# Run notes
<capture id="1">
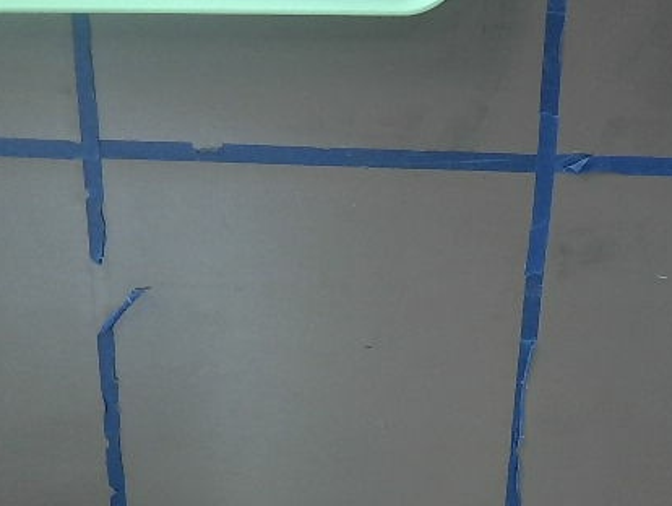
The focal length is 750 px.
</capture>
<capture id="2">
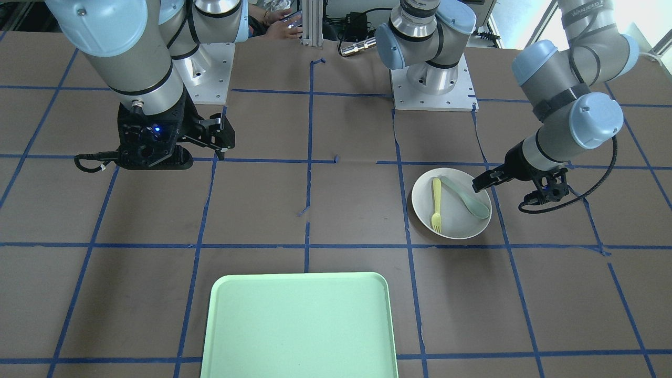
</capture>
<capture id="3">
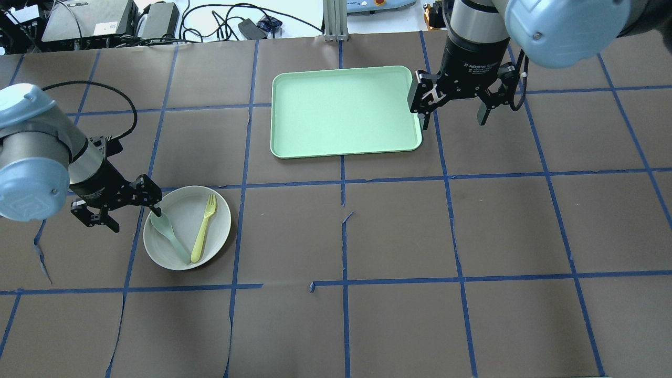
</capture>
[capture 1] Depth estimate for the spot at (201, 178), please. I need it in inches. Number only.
16.3
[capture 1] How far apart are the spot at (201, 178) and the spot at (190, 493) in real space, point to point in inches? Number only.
7.6
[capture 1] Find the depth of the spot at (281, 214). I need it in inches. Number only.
16.3
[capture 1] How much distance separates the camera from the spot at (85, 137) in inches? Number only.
16.3
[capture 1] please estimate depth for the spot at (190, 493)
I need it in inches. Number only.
18.2
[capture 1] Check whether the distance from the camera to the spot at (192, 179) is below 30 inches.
yes
